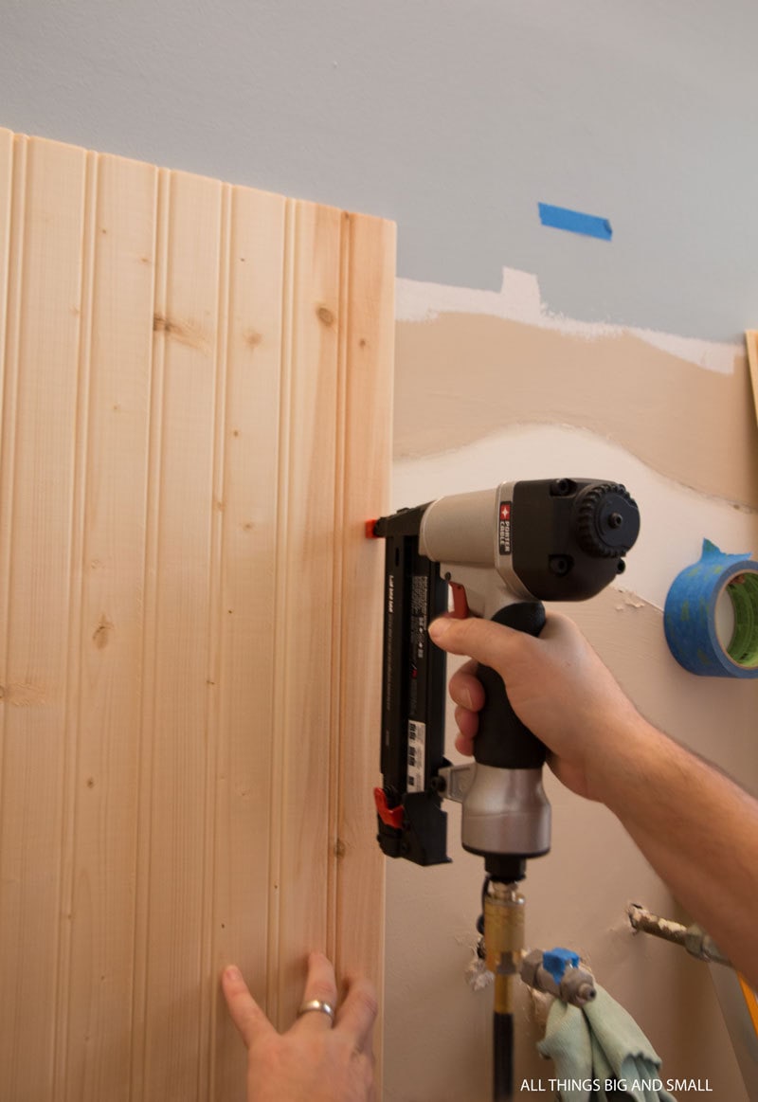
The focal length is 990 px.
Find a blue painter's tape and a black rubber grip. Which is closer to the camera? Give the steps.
Blue painter's tape: pixel (575, 222), depth ≈ 86.6 cm
Black rubber grip: pixel (498, 709), depth ≈ 58.9 cm
Compare the depths: 58.9 < 86.6
Closer to the camera: black rubber grip
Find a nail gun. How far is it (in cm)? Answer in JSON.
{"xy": [506, 590], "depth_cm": 58.0}
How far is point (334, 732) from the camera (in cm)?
70.2
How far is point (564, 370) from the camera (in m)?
0.845
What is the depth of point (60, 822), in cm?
62.3
